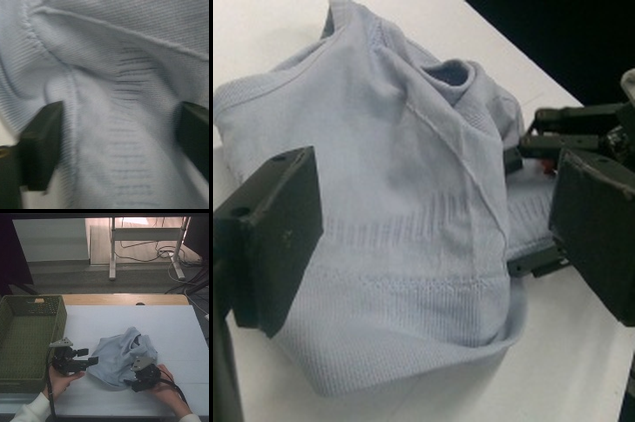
Q: Depth of the garment at (405, 202) from the viewer? Tell me briefly.
A: Roughly 20.0 cm from the viewpoint.
Q: Depth of the spot at (493, 250) from the viewer? Tell me briefly.
A: Roughly 19.0 cm from the viewpoint.
Q: Depth of the spot at (444, 43) from the viewer? Tell me briefly.
A: Roughly 42.4 cm from the viewpoint.
Q: Depth of the spot at (437, 280) from the viewer? Tell me briefly.
A: Roughly 18.6 cm from the viewpoint.
Q: Depth of the spot at (372, 359) from the viewer? Tell me briefly.
A: Roughly 15.1 cm from the viewpoint.
Q: Depth of the spot at (238, 234) from the viewer? Tell me briefly.
A: Roughly 7.3 cm from the viewpoint.
Q: does the spot at (245, 18) sit further than 50 cm away from the lens
A: no
Q: What is the Euclidean distance between the spot at (437, 280) and the garment at (405, 202)? Tell me briefly.
A: approx 4.3 cm
